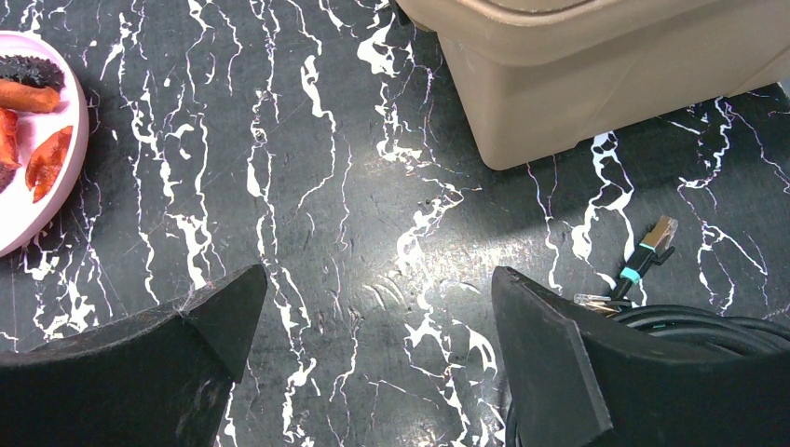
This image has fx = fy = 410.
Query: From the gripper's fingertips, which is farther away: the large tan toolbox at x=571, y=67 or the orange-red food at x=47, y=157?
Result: The orange-red food
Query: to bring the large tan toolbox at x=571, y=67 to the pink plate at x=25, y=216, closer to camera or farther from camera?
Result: Farther
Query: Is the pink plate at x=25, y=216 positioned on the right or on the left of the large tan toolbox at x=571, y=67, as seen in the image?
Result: Left
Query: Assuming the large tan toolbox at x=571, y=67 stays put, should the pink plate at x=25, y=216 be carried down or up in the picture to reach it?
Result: Up
